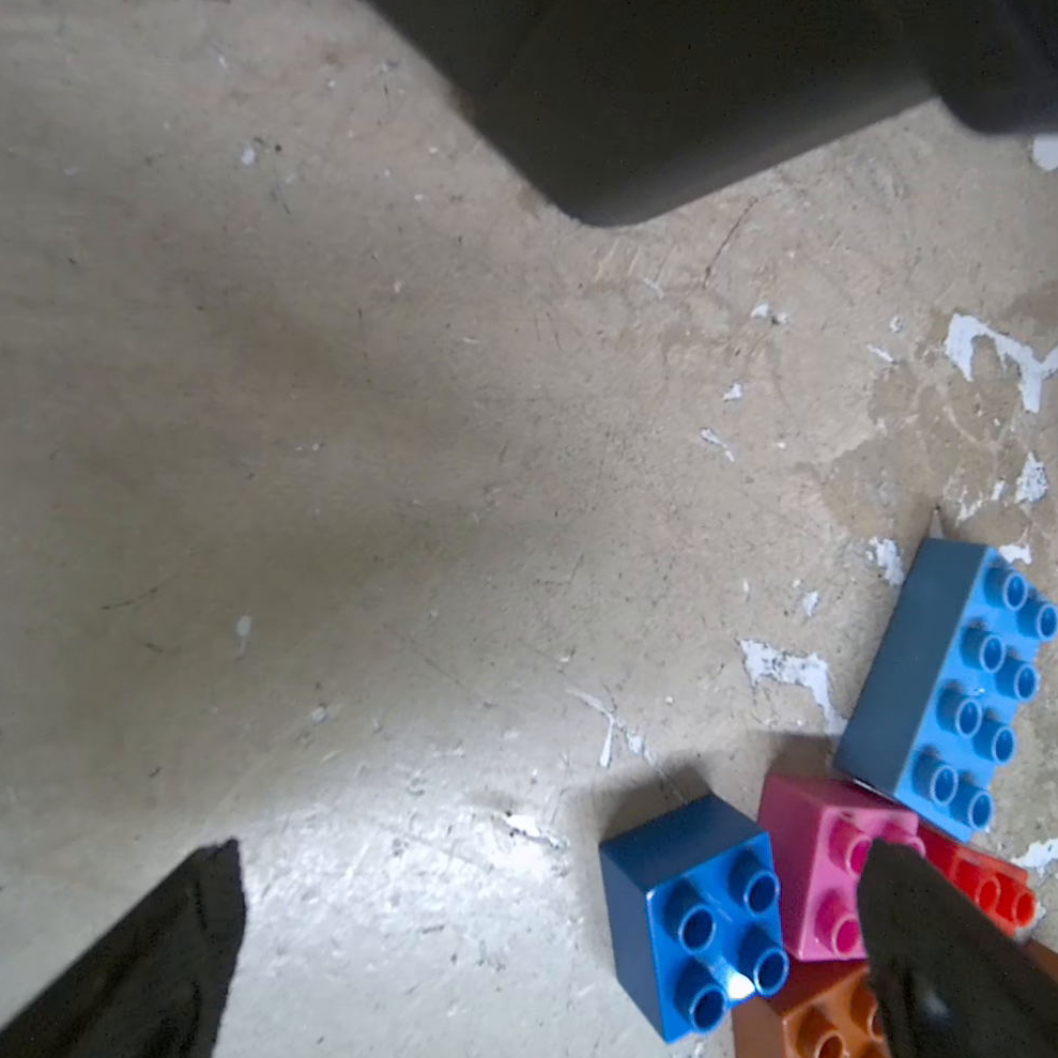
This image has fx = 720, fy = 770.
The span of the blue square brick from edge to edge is 0.035 m.
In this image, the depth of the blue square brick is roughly 0.140 m.
